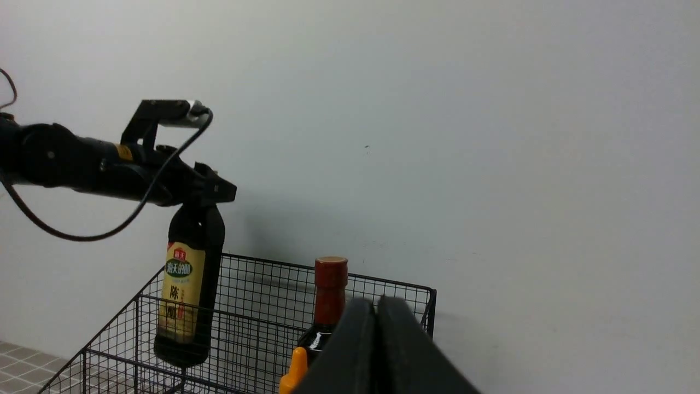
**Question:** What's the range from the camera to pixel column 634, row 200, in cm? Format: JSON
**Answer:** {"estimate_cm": 52.2}

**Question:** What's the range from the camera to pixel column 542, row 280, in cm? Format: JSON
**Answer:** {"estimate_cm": 56.2}

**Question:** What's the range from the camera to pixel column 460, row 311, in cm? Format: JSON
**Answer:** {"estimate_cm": 60.0}

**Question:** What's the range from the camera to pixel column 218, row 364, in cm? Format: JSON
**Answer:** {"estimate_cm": 67.7}

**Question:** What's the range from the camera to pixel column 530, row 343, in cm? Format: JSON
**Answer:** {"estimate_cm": 57.6}

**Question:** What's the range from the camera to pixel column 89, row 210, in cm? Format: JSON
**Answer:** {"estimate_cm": 79.7}

